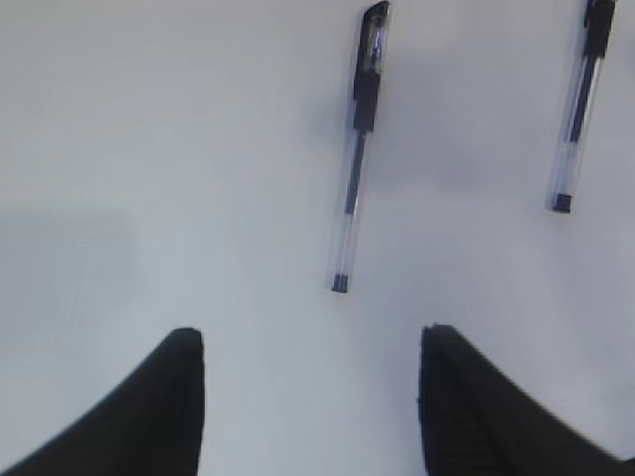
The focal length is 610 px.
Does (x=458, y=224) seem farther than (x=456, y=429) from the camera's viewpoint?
Yes

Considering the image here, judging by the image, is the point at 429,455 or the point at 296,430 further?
the point at 296,430

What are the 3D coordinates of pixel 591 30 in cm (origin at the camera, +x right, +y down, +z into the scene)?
(14.3, -10.8, 32.2)

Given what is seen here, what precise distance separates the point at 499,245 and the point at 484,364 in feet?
0.73

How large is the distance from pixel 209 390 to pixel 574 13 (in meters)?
0.27

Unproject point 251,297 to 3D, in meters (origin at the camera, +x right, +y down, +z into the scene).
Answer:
(-0.033, 0.030, 0.309)

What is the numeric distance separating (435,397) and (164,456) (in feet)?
0.15

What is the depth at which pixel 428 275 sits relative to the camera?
1.030ft

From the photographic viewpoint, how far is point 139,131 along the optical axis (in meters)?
0.31

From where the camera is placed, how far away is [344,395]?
0.31 m

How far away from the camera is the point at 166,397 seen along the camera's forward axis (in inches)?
3.67

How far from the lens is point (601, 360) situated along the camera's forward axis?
12.42 inches

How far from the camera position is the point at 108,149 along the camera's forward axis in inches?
12.20

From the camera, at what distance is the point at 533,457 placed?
7.7 cm

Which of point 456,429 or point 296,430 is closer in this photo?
point 456,429

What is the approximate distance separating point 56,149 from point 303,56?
0.14 m

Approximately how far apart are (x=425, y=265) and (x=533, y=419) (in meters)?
0.23

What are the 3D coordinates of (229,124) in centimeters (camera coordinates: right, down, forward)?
(-4.5, -5.9, 31.3)

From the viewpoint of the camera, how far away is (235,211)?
31.1cm

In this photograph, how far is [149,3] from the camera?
1.033 ft

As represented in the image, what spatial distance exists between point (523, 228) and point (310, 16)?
6.11 inches
